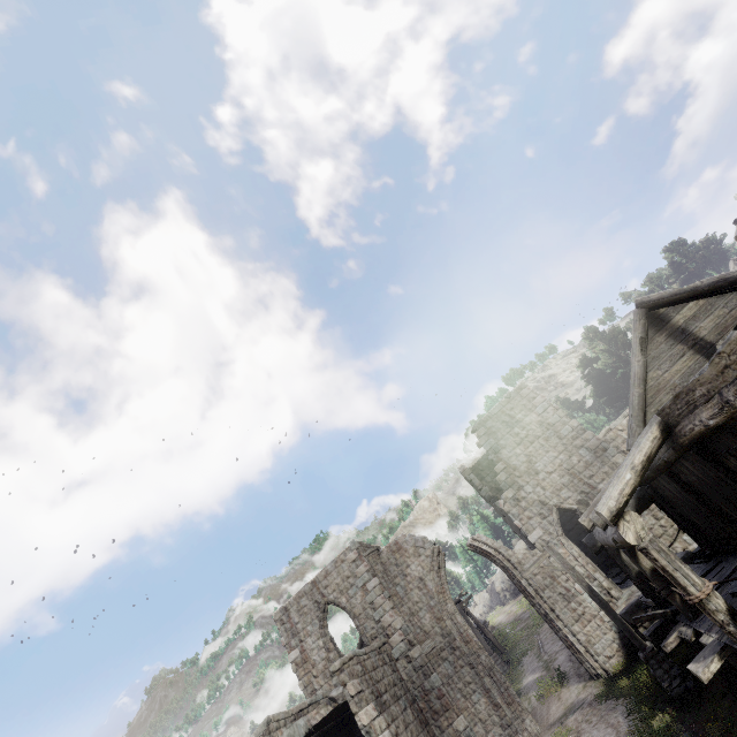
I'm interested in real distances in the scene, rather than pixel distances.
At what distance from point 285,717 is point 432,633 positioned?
703 centimetres

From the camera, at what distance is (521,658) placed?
80.0ft

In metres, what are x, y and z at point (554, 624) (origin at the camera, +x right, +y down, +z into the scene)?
(8.02, 11.05, 15.89)

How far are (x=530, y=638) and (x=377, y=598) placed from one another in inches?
640

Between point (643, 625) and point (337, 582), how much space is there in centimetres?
1325

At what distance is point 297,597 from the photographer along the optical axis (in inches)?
787

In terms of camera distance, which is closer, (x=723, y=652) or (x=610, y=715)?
(x=723, y=652)

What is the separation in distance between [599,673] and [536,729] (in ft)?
11.1

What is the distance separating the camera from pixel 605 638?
15.0m

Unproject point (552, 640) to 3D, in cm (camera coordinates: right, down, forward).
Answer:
(1126, 1670, 2259)

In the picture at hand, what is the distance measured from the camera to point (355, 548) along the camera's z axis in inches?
787

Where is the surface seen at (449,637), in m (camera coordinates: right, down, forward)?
(3.73, 12.36, 16.94)

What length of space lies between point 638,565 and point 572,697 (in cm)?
1090

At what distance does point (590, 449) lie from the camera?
18.5m

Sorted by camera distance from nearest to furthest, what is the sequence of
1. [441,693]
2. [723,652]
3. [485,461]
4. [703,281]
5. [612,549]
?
[723,652], [612,549], [703,281], [441,693], [485,461]

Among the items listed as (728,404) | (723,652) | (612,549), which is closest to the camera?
(728,404)

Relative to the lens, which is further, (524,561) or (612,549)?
(524,561)

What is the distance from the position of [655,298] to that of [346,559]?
1834cm

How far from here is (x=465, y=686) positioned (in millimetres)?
15898

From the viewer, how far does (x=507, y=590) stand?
5669 centimetres

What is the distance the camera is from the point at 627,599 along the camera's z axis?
1516cm

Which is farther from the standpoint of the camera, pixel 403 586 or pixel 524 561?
pixel 403 586

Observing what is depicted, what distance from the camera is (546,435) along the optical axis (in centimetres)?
1955
